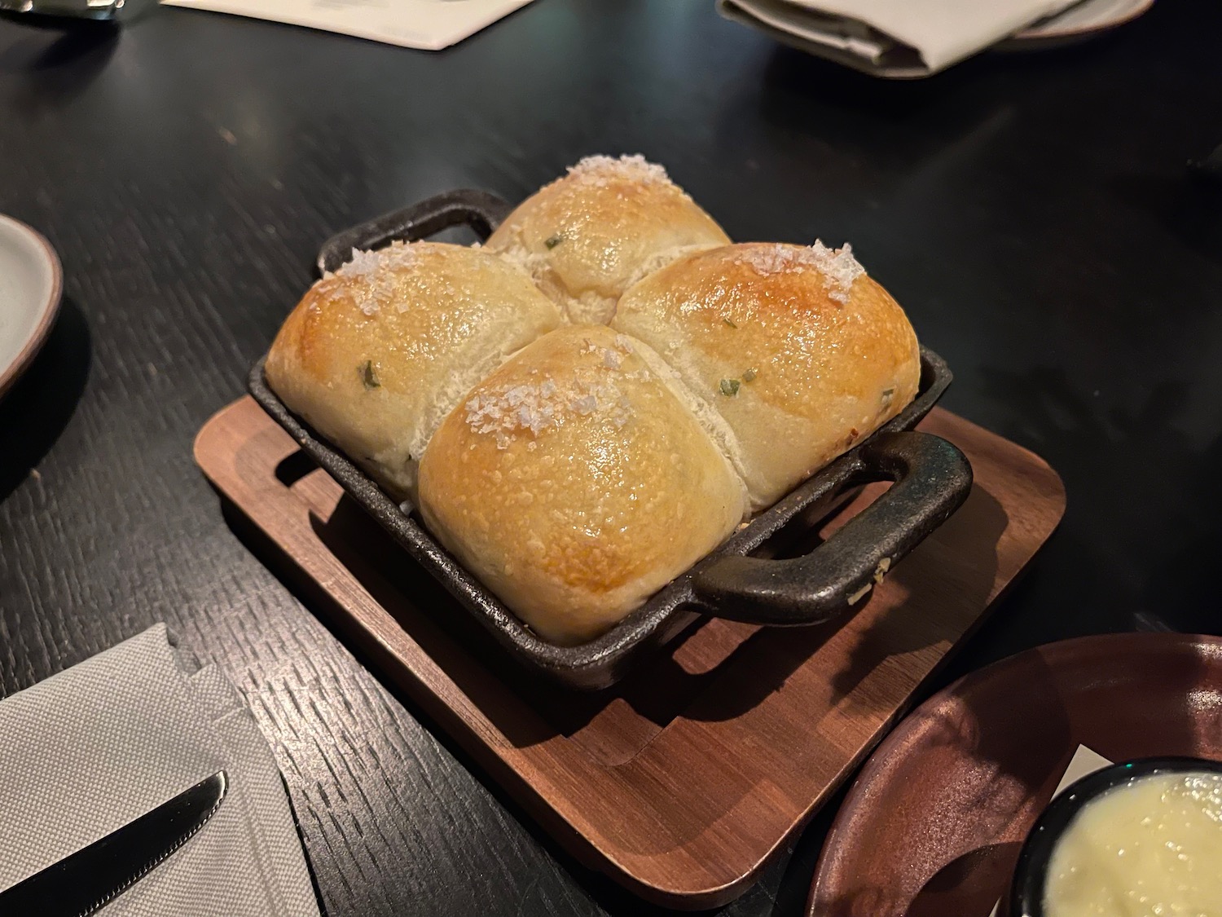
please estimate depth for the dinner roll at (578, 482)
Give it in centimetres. 22.9 cm.
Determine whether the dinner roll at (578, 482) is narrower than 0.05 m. No.
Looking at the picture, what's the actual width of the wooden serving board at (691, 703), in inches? 6.0 in.
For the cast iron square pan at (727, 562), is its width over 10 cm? Yes.
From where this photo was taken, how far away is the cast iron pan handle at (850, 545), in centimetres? 22.1 cm.
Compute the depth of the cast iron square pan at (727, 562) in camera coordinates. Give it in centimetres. 23.1 cm.
